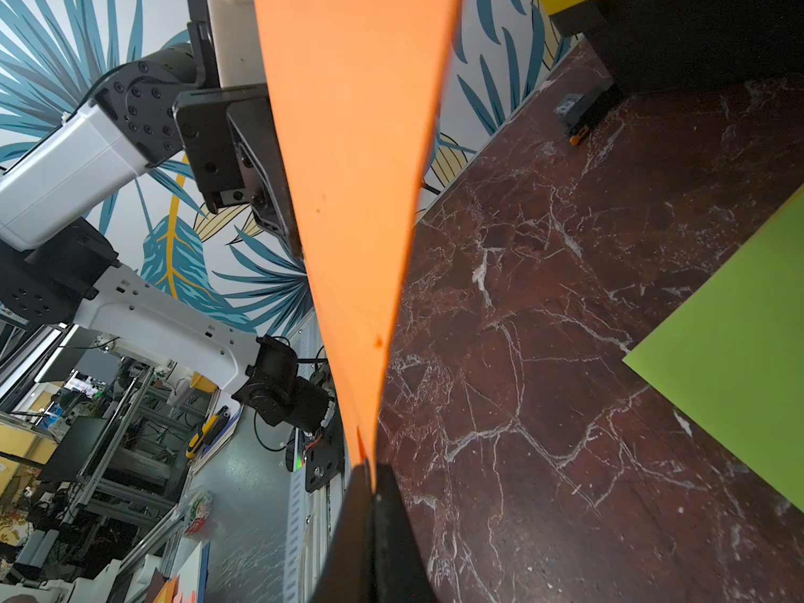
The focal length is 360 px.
Q: How far should the hand move laterally to line up with the lime green document? Roughly is fine.
A: right: 24 cm
Q: Estimate how much forward motion is left before the fingertips draw level with the lime green document. Roughly is fine.
A: 11 cm
